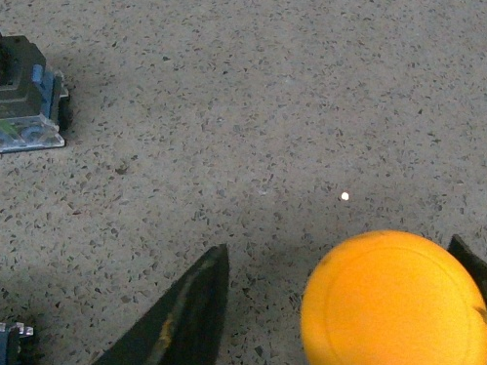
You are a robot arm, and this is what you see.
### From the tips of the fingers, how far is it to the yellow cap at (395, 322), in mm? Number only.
32

